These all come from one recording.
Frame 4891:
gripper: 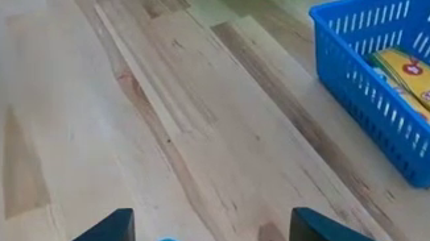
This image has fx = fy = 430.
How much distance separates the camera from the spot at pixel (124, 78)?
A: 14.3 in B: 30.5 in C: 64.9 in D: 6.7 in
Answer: A: 14.3 in
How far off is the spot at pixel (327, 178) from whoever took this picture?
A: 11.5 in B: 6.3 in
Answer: A: 11.5 in
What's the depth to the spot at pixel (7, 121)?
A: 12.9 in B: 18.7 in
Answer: A: 12.9 in
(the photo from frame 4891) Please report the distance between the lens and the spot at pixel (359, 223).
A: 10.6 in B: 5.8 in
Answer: A: 10.6 in
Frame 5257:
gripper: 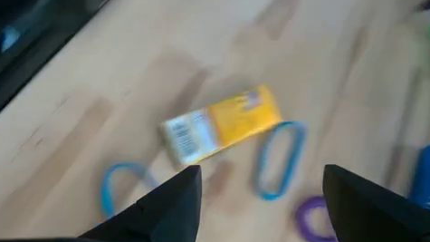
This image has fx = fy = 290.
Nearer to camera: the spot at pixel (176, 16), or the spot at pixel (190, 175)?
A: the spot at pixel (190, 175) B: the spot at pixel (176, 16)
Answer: A: the spot at pixel (190, 175)
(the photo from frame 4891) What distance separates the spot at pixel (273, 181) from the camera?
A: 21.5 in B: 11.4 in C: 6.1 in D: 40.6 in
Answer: B: 11.4 in
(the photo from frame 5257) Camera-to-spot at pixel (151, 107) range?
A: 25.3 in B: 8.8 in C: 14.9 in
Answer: B: 8.8 in
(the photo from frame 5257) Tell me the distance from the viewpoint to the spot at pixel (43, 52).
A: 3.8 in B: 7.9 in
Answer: B: 7.9 in
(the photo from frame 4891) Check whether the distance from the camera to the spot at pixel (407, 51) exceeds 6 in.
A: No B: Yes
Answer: B: Yes
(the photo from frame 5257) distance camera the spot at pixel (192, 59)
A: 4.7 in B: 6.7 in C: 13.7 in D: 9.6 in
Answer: D: 9.6 in
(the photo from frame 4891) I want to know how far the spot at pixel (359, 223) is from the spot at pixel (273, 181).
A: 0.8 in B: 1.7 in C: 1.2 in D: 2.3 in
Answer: D: 2.3 in
